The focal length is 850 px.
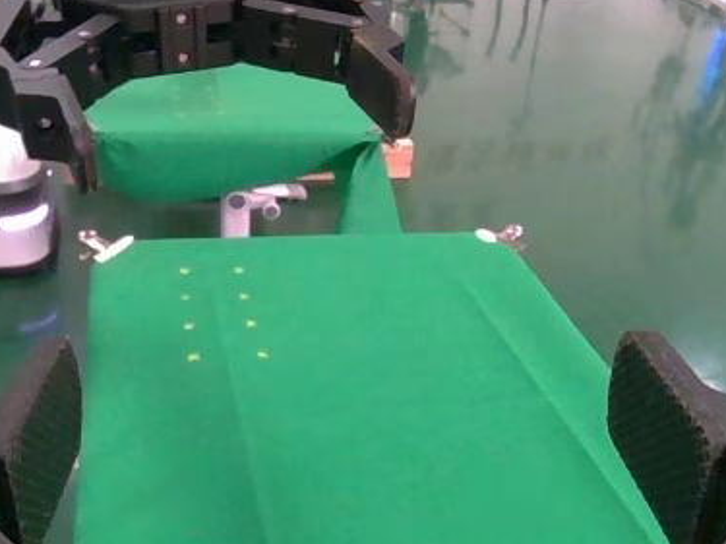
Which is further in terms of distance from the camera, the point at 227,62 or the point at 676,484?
the point at 227,62

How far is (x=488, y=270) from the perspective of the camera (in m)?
1.088

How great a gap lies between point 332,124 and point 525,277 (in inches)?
23.00

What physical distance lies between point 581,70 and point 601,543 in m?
2.991

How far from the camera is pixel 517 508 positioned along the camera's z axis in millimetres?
741

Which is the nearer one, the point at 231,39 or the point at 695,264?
the point at 231,39

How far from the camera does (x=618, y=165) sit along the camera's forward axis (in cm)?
268.8

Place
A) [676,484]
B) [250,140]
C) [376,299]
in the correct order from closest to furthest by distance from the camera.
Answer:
[676,484] → [376,299] → [250,140]

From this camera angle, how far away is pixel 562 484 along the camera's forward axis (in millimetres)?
766

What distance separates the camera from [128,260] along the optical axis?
3.504 ft

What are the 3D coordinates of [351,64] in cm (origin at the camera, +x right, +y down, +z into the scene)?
(-0.5, -7.1, 29.6)

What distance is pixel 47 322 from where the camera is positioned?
5.801 ft

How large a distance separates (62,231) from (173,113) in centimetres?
74.1

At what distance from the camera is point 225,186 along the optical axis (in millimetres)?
1515

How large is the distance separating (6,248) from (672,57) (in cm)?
282.5

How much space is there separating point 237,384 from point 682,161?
7.253ft

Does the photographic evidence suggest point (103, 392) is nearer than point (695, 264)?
Yes

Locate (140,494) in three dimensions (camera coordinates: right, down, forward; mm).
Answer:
(-196, 196, 720)

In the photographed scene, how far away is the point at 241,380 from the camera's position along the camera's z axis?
872 millimetres

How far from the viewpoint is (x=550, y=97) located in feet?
10.450

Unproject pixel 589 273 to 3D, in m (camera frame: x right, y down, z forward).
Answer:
(0.554, 0.007, 2.143)

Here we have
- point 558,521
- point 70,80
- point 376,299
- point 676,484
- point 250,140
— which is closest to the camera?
point 676,484

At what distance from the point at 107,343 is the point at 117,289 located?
0.113 metres
